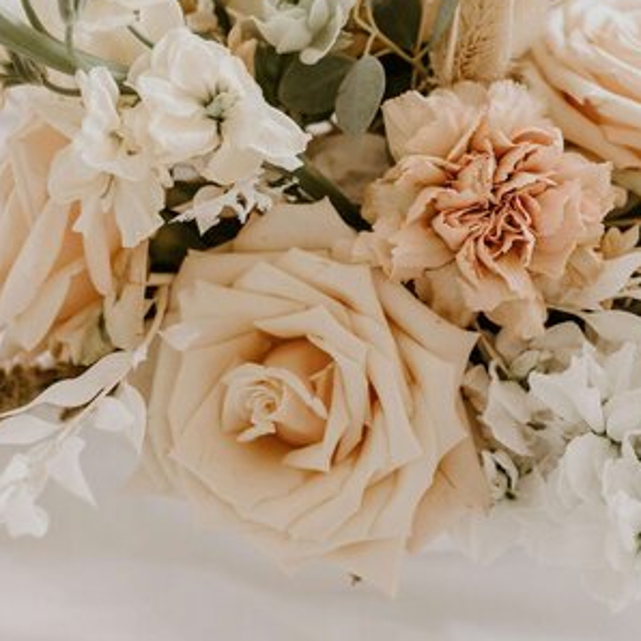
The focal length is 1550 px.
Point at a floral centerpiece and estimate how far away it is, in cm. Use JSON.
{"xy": [452, 209], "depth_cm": 36.7}
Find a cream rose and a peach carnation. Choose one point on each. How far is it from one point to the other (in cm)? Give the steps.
Cream rose: at (310, 401), depth ≈ 37.5 cm
Peach carnation: at (485, 203), depth ≈ 36.3 cm
Offset across the image ≈ 6.4 cm
Depth offset = 37.5 - 36.3 = 1.2 cm
Distance = sqrt(offset across the image^2 + depth offset^2) = sqrt(6.4^2 + 1.2^2) = 6.5 cm
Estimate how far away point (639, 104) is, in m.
0.39
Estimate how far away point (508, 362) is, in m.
0.41
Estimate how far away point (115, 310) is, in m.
0.39
